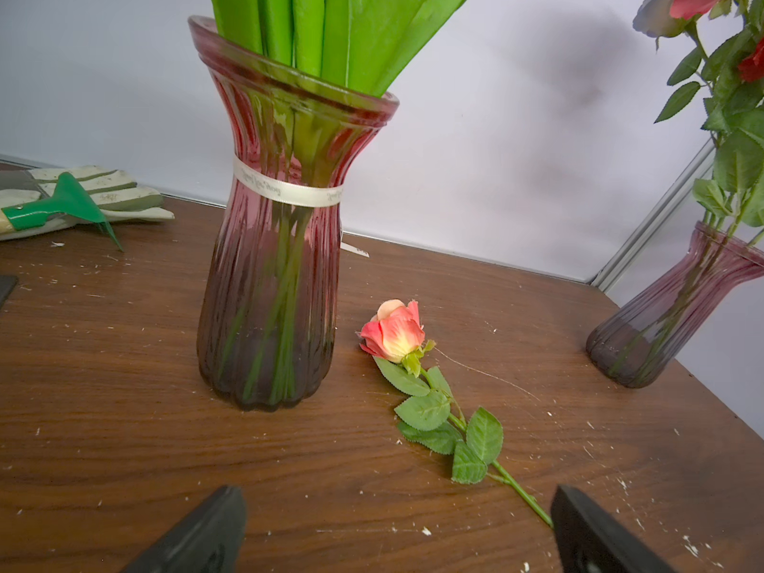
> Does the thin leafy rose stem at pixel [504, 478] lie closer than 0.1m to the tips of the claw?
no
